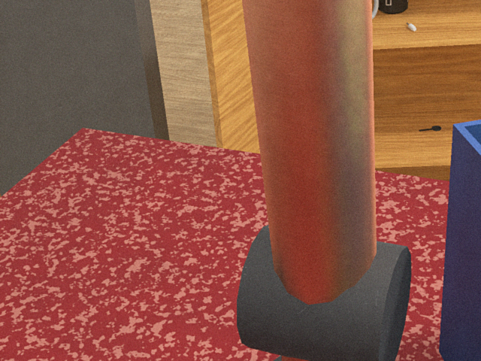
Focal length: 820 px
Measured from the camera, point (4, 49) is 192.5 centimetres away.
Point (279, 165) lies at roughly 47.7 centimetres from the camera.
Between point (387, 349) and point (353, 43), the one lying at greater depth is point (387, 349).
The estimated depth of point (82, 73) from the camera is 186.8 centimetres.
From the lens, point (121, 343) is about 74.3 centimetres away.
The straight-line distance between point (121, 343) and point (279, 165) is 33.5 centimetres.
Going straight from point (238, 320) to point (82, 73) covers 140.0 centimetres.
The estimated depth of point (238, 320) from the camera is 55.7 centimetres.
